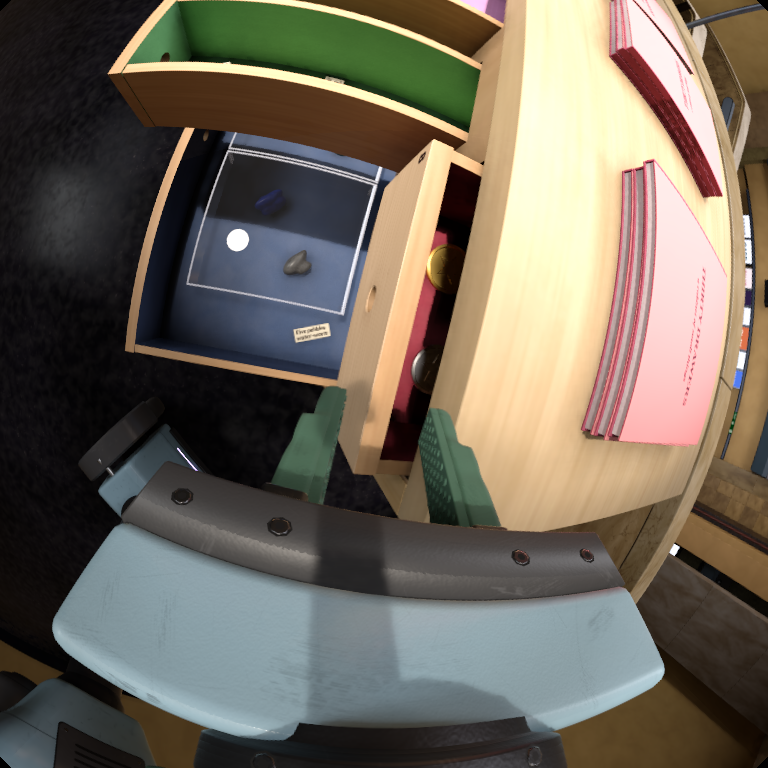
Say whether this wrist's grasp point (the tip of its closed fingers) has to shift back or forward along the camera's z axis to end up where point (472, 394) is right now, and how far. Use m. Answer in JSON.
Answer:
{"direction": "forward", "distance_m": 0.024}

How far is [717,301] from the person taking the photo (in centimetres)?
22.2

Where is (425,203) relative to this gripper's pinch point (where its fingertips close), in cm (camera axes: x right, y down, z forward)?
(2.6, -13.0, 3.0)

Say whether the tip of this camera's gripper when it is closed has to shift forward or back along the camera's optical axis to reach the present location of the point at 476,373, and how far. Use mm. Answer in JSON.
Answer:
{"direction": "forward", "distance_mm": 22}

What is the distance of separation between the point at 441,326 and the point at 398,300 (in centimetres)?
12.9

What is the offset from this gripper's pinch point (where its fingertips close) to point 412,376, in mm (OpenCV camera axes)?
(27, -22, 157)

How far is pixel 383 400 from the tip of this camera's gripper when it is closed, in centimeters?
5.2

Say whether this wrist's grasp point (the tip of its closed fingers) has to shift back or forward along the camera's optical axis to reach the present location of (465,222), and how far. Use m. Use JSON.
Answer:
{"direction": "forward", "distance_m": 0.134}

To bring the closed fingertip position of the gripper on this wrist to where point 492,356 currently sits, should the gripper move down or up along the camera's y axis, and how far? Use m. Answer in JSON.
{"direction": "up", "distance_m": 0.031}

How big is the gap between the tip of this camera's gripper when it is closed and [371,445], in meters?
0.062

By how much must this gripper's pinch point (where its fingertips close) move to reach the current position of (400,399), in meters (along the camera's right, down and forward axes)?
(0.016, 0.000, 0.163)

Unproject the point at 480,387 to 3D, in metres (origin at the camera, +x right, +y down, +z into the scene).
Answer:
(0.054, 0.002, 0.177)

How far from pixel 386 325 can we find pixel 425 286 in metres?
0.123

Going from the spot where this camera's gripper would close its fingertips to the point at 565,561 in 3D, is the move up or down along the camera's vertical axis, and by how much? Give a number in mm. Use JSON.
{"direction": "down", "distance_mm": 26}

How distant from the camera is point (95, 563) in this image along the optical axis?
31 mm

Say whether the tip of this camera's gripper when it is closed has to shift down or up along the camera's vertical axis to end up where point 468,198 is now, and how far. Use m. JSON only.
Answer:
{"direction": "up", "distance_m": 0.169}

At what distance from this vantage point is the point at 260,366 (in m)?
0.421

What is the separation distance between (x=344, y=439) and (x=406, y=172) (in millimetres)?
215

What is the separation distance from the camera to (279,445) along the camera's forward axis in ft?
3.656

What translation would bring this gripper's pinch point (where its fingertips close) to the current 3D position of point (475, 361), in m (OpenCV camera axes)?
(0.050, -0.027, 0.020)
